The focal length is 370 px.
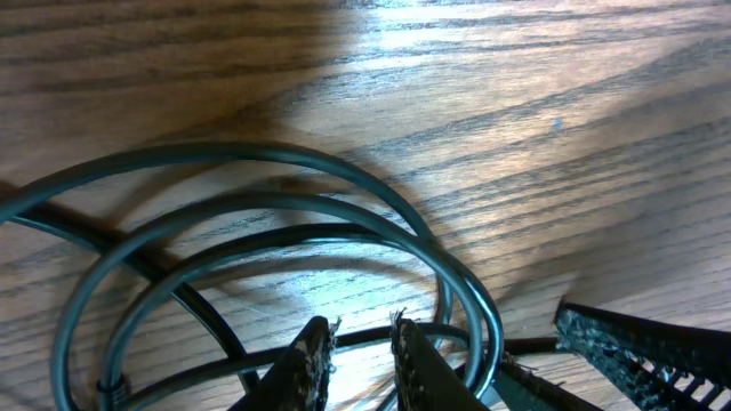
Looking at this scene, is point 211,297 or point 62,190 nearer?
point 62,190

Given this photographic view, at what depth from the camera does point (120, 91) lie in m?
0.08

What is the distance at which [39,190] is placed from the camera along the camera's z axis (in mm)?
82

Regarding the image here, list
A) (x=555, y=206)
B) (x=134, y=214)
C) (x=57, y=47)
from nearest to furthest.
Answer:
(x=57, y=47) → (x=134, y=214) → (x=555, y=206)

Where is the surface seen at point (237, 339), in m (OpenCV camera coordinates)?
(-0.041, 0.043, 0.118)

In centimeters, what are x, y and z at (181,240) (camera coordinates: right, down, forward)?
(-4.9, 0.9, 9.7)

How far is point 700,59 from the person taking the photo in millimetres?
97

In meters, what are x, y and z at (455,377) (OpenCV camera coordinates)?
(0.015, 0.030, 0.064)

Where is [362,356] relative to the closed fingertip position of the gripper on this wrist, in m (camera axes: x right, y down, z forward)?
(-0.001, 0.023, 0.044)

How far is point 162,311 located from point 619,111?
0.466 feet

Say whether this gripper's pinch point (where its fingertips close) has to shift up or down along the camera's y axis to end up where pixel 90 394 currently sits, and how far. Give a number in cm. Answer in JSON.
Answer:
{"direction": "down", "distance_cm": 2.9}

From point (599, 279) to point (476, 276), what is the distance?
5.6 centimetres

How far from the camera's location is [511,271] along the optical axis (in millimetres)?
129

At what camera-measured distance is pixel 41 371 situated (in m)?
0.11

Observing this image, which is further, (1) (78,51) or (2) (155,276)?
(2) (155,276)

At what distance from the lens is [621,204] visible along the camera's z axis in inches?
4.75

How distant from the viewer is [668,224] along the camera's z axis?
0.428 ft

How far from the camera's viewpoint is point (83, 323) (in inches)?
4.19

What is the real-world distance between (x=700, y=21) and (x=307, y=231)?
0.11 metres

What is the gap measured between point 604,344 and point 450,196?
3.46 inches

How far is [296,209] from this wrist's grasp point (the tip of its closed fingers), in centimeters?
3.7

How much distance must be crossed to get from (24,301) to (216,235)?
0.180ft

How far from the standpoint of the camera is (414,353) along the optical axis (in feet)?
0.24

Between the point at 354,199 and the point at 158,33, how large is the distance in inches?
2.23

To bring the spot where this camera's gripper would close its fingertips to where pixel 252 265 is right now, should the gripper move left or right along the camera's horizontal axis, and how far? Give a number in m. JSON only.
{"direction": "left", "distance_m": 0.032}

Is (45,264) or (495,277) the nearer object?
(45,264)

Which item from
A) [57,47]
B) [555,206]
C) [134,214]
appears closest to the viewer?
[57,47]
